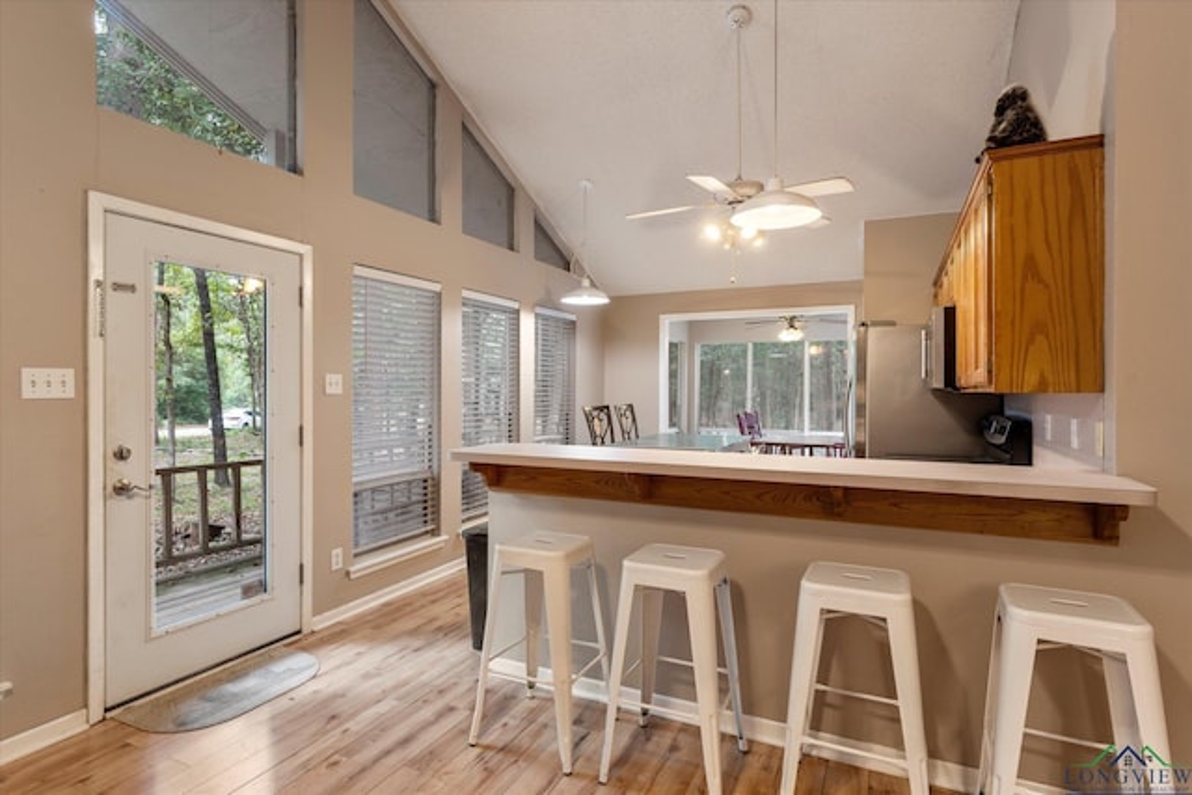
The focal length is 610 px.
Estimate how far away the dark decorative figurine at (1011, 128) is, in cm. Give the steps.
Edge pixels: (974, 159), (1047, 136)
True size ≈ 26.8 cm
Size in the image = √((1047 − 974)² + (159 − 136)²) = 77 px
Depth = focal length × true size ÷ size in the image = 610 × 26.8 ÷ 77 = 212.3 cm
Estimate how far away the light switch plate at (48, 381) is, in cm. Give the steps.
Edge pixels: (20, 383), (76, 383)
True size ≈ 21.0 cm
Size in the image = 76 − 20 = 56 px
Depth = focal length × true size ÷ size in the image = 610 × 21.0 ÷ 56 = 228.8 cm
